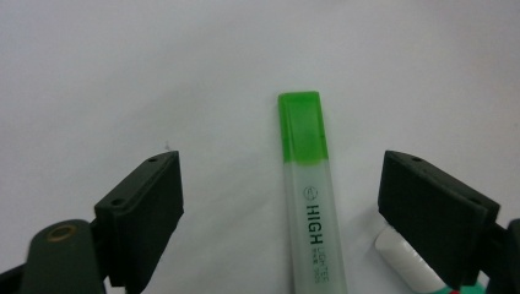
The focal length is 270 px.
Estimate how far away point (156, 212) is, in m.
0.08
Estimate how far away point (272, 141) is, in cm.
15.8
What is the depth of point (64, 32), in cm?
17.2
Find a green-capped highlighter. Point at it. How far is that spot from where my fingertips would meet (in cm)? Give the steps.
Where the fingertips would meet: pixel (282, 164), depth ≈ 11.4 cm
Green-capped highlighter: pixel (318, 270), depth ≈ 13.2 cm
Ahead = object depth − fingertip depth = 13.2 − 11.4 = 1.8 cm
Right of the fingertips ≈ 1.9 cm
Down from the fingertips ≈ 5.4 cm
Distance = √(ahead² + right² + down²) = √(1.8² + 1.9² + 5.4²) = 6.0 cm
